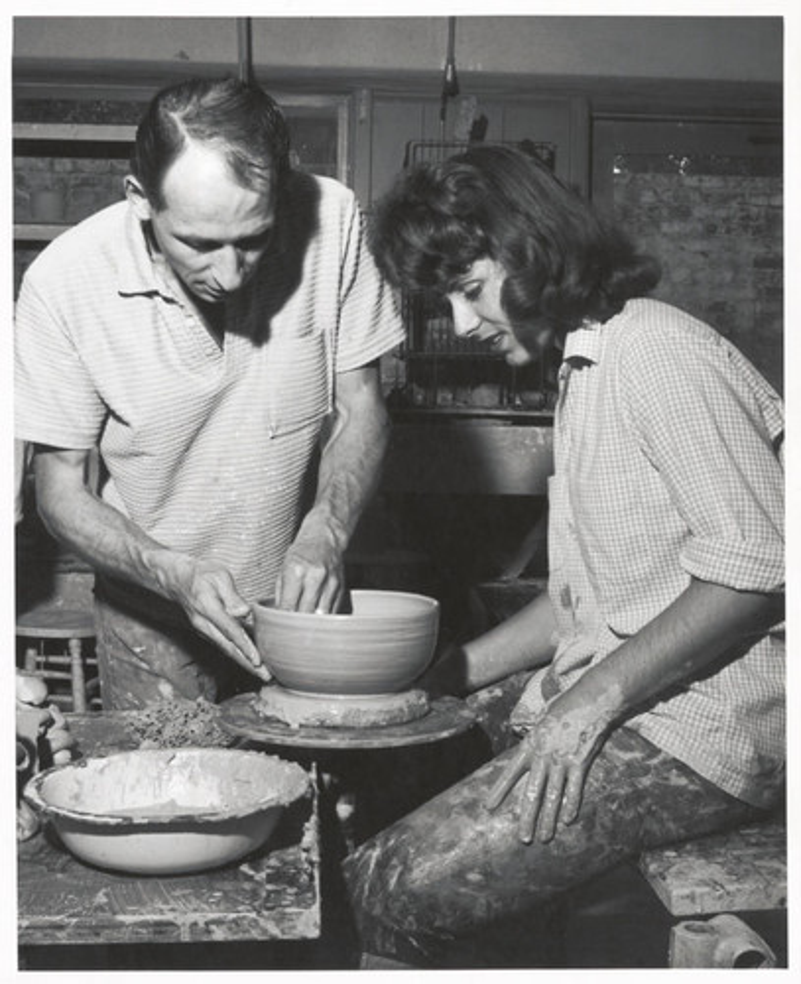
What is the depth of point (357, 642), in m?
2.020
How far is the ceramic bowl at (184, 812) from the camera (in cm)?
162.5
